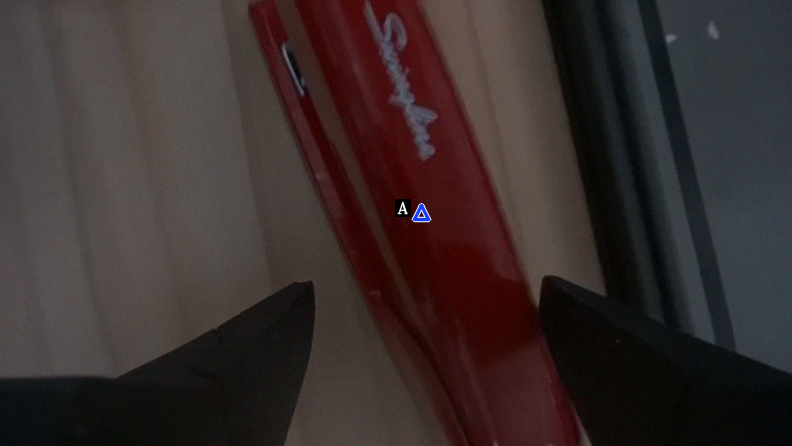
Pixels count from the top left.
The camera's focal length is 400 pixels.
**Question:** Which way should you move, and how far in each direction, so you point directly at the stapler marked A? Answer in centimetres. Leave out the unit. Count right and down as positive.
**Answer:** [-0.4, -2.6]

